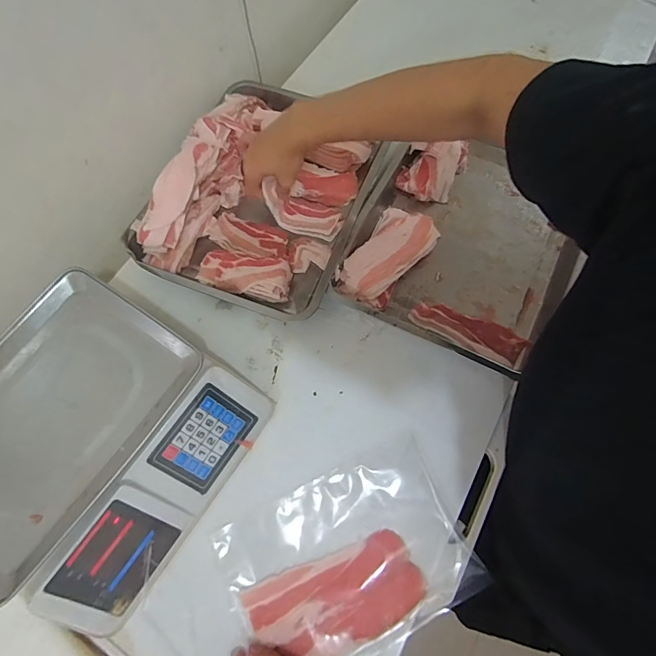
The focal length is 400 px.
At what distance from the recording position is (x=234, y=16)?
2.316 feet

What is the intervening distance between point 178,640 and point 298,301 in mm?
464

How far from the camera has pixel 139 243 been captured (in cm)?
63.4

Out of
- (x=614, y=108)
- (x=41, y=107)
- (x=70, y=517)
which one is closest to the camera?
(x=614, y=108)

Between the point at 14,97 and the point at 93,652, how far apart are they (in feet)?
2.483

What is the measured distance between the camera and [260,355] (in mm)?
608

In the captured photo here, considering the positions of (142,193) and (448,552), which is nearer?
(448,552)

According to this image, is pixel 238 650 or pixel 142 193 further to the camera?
pixel 142 193

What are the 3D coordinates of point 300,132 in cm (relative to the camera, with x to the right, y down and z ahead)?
(-3.6, -25.8, 52.5)

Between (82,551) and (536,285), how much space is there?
2.328 ft

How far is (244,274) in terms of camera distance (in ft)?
2.012

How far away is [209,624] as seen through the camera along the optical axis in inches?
18.95

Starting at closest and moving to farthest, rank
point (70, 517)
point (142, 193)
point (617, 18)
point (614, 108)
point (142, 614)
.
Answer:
point (614, 108) → point (70, 517) → point (142, 614) → point (142, 193) → point (617, 18)

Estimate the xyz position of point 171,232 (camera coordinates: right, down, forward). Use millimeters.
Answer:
(-248, -151, 628)

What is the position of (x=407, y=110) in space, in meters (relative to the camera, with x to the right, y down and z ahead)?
(0.091, -0.247, 0.450)

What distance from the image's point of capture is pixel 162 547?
490mm

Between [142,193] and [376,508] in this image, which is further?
[142,193]

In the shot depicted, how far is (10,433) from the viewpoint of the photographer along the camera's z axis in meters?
0.478

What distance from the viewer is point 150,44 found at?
2.211 ft

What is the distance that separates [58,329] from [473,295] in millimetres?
601

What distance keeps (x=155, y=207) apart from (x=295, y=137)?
255 mm

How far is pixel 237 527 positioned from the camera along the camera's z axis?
0.511 meters

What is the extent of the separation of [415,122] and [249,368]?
0.396 meters
